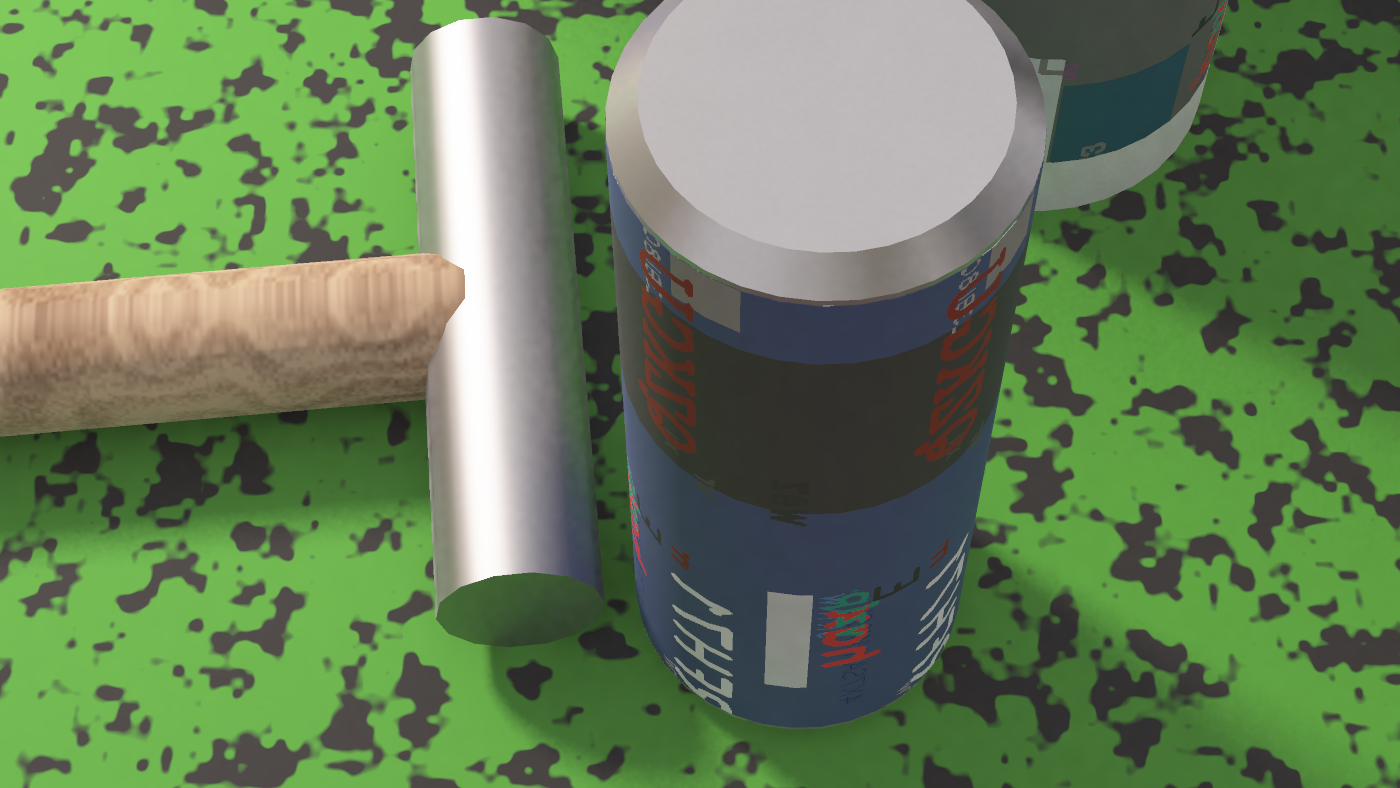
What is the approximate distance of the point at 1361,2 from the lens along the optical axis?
47.0 cm

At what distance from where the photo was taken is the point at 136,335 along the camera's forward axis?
0.41m

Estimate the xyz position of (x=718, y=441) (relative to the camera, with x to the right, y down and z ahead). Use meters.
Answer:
(0.002, 0.006, 0.317)

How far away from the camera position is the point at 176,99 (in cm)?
46.0

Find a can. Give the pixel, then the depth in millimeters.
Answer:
(814, 332), 288 millimeters

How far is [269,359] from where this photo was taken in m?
0.41

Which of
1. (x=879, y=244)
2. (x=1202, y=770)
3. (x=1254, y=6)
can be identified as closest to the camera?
(x=879, y=244)

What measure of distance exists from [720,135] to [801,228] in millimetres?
16

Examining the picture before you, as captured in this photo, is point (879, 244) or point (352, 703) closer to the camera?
point (879, 244)

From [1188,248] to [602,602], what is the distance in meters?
0.13

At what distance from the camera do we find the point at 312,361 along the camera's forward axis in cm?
40.7

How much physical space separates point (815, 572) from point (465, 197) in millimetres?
110

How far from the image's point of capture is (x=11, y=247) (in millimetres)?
443

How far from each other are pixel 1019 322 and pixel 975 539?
0.145 feet

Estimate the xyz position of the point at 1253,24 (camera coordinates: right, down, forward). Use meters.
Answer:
(0.105, -0.070, 0.467)

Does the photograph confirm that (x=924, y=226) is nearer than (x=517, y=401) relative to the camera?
Yes

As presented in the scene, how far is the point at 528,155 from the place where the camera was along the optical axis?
1.387ft

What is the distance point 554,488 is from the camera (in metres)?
0.39
